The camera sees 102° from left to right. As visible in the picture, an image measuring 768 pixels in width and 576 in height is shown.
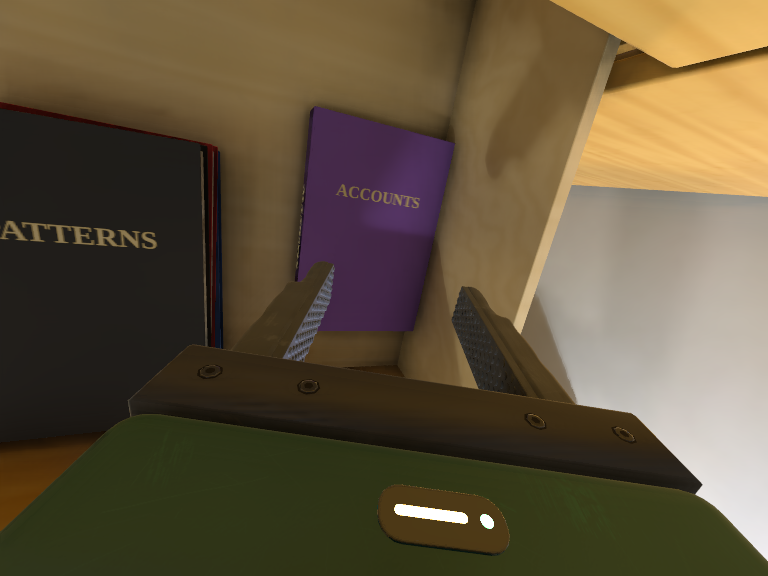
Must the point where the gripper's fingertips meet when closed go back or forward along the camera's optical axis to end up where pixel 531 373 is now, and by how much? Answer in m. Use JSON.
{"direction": "back", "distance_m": 0.079}

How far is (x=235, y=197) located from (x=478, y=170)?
206 mm

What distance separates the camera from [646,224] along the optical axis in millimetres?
594

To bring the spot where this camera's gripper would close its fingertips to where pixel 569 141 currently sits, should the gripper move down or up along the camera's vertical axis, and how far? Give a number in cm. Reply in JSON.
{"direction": "up", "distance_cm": 8.9}

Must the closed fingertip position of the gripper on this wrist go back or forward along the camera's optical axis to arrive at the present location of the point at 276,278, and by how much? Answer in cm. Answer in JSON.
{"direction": "forward", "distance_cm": 11.5}

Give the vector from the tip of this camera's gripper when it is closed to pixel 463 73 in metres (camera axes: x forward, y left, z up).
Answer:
(0.102, -0.067, 0.201)

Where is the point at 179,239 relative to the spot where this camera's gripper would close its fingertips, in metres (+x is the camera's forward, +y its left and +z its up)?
(0.008, 0.133, 0.033)

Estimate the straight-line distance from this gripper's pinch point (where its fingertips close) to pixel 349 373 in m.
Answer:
0.115

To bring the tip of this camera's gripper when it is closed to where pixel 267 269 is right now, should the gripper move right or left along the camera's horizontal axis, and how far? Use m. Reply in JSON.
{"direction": "left", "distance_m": 0.116}

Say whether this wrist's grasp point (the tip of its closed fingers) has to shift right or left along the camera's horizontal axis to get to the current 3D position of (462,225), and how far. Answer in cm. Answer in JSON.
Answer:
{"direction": "right", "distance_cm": 6.3}

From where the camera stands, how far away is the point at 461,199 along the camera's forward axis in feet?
0.920

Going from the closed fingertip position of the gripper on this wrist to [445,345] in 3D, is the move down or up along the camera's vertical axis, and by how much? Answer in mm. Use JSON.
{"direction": "down", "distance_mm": 51}

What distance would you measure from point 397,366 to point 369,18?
1.126 feet

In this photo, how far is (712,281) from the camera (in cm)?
50.4

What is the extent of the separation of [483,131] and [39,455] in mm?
392

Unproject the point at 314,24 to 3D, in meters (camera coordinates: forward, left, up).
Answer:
(0.243, 0.054, 0.205)

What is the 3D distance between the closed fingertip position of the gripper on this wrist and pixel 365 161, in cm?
14.1

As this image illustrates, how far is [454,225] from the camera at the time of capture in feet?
0.946

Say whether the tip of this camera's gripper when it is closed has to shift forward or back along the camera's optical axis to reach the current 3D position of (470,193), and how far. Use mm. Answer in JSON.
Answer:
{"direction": "forward", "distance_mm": 83}

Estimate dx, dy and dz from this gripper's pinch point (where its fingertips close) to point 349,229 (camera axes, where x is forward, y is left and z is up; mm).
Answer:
(99, 38, 56)
